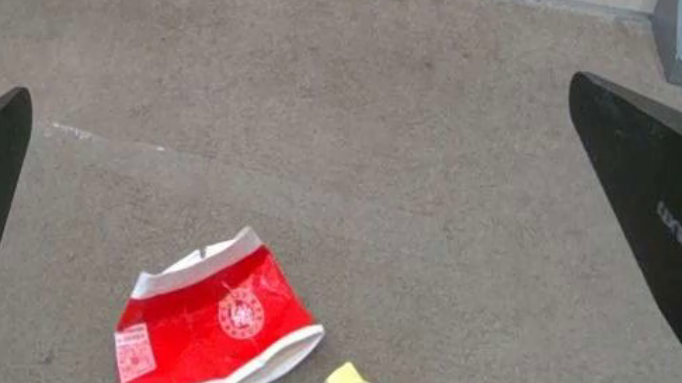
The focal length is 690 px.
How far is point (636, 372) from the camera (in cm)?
58.5
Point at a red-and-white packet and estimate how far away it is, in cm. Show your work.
Pixel: (214, 327)
Edge pixels: (118, 368), (292, 291)
Apparent size = √((292 − 118)² + (368 − 291)²) = 190 px
Actual size ≈ 15.4 cm
Depth = focal length × actual size / apparent size = 690 × 15.4 / 190 = 55.9 cm
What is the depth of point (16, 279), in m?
0.608
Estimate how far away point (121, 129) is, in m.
0.756
